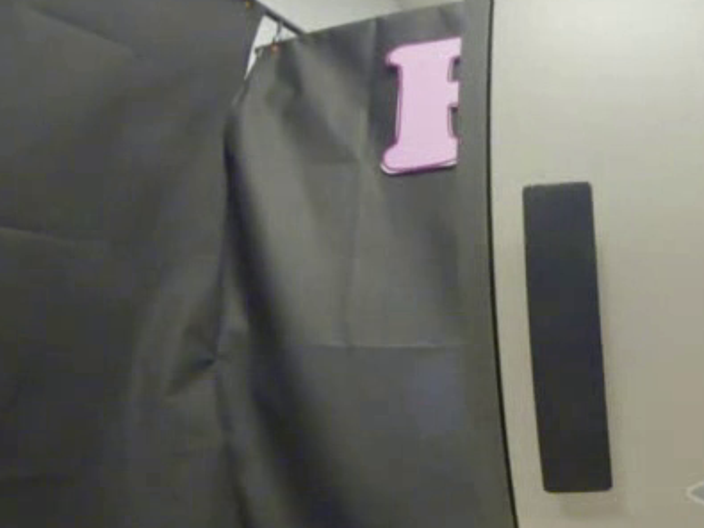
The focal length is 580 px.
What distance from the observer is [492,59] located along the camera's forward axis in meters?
0.294

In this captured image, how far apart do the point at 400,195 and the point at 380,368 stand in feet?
1.207

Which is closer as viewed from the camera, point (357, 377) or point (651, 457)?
point (651, 457)

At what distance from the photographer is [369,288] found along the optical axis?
102.1 cm

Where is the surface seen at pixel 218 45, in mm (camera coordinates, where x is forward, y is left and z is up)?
(1271, 372, 565)

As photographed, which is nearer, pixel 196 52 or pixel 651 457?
pixel 651 457

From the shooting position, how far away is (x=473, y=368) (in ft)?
0.901

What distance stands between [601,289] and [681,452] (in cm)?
9.9

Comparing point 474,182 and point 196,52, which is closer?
point 474,182

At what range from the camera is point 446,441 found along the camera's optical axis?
0.863 meters

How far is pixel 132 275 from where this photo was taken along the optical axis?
0.989 meters

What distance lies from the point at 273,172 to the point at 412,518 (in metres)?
0.788

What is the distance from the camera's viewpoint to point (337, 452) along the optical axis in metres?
0.936

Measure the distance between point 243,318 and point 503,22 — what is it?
881mm

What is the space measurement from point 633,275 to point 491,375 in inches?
3.53

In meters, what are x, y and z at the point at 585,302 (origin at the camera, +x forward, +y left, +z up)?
(0.248, -0.108, -0.020)

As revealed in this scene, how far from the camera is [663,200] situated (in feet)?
0.793

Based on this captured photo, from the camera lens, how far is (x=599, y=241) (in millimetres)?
252

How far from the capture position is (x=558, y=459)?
0.788ft

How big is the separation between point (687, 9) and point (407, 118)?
3.063ft

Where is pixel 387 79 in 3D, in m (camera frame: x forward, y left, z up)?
(1.217, -0.051, 0.456)
